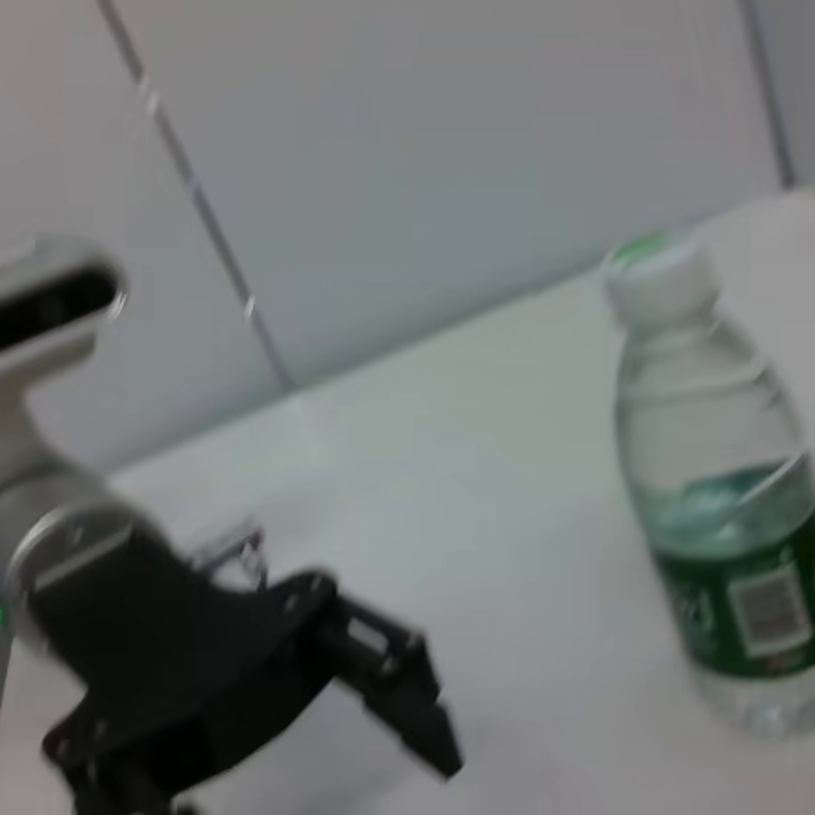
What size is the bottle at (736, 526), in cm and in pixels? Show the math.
Actual size ≈ 17.8 cm
Edge pixels: (637, 239), (807, 730)
Size in pixels = √((807 − 637)² + (730 − 239)²) = 520 px
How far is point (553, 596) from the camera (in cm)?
50.2
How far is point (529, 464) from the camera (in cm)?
61.2
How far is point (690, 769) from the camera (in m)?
0.389
